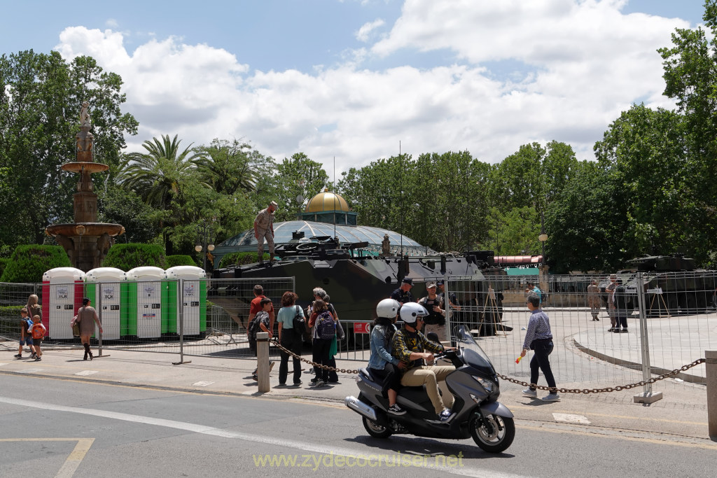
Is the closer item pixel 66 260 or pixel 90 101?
pixel 66 260

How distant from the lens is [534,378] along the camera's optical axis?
9922 millimetres

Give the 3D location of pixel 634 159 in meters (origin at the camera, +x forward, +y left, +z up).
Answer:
(42.47, -16.92, 4.86)

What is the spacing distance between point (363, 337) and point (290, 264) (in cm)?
243

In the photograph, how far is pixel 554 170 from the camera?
68938mm

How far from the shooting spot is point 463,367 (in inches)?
265

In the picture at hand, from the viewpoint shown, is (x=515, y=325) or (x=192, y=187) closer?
(x=515, y=325)

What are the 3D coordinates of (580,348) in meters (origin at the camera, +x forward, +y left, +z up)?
(14.30, -4.58, -2.26)

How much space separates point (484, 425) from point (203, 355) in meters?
10.5

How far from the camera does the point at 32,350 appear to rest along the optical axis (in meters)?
16.6

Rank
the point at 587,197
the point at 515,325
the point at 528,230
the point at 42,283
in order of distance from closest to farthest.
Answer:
the point at 515,325, the point at 42,283, the point at 587,197, the point at 528,230

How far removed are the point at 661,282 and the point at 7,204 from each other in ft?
154

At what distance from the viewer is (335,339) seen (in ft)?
38.4

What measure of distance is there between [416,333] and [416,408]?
761mm

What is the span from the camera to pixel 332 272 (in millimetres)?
16469

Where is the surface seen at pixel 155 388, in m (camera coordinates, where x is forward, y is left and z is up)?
(12.01, 3.53, -2.59)

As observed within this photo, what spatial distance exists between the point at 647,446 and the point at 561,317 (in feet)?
12.3

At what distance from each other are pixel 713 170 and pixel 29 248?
3319 cm

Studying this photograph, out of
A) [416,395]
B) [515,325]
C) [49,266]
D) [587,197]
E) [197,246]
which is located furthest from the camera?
[587,197]

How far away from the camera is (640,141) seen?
42.3m

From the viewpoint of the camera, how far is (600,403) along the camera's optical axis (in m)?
9.44

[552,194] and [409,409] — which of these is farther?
[552,194]

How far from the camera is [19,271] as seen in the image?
2341 centimetres
